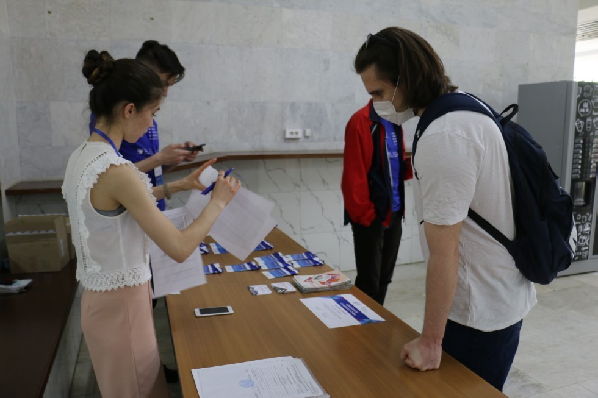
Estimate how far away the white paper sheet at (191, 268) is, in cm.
174.6
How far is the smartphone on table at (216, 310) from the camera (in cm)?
176.8
